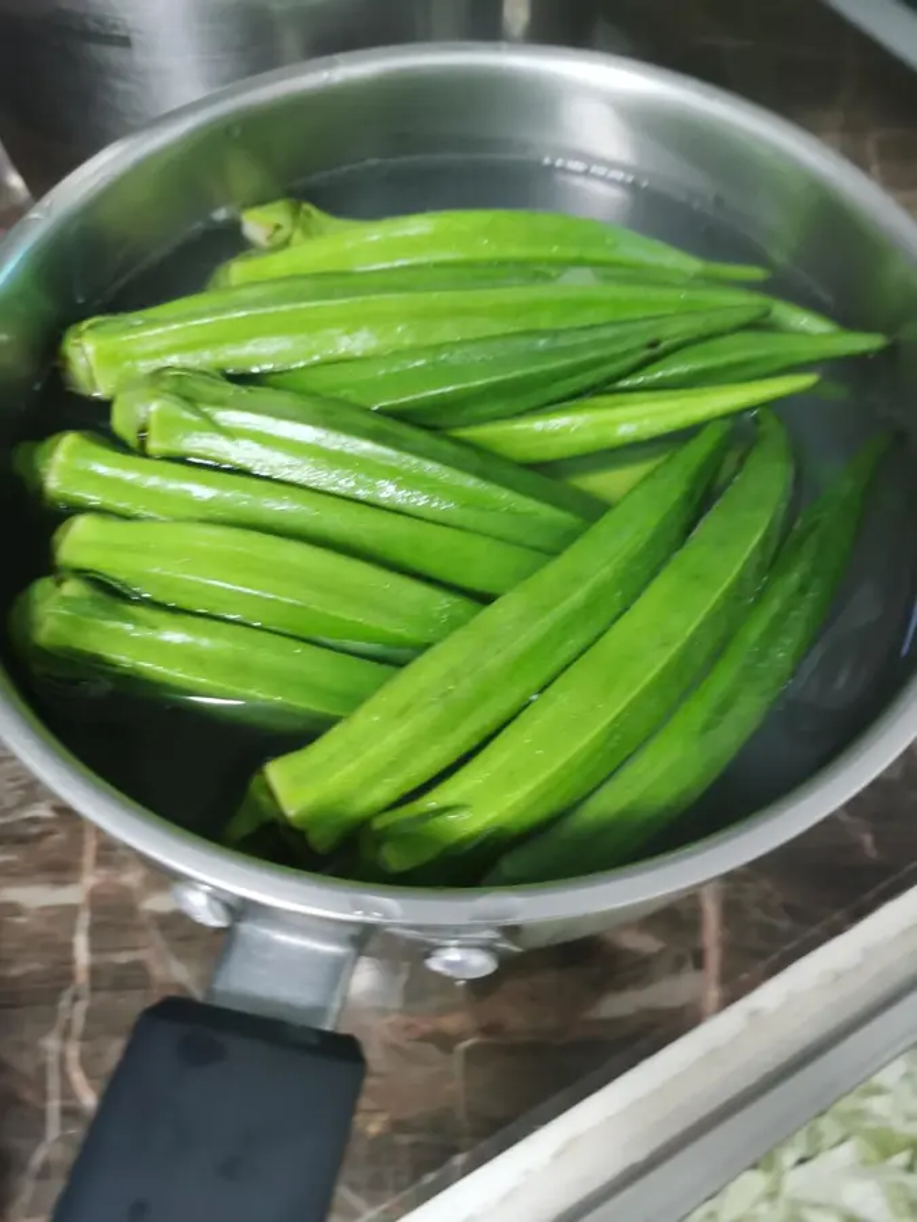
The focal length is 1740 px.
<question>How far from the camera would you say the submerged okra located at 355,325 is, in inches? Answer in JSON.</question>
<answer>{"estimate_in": 13.3}</answer>
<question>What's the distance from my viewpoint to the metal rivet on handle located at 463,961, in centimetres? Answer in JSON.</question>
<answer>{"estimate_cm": 27.1}</answer>
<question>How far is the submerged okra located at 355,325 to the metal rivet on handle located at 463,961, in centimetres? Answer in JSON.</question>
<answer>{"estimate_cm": 13.1}</answer>
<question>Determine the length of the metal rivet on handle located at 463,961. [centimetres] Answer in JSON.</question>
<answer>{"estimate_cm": 1.1}</answer>
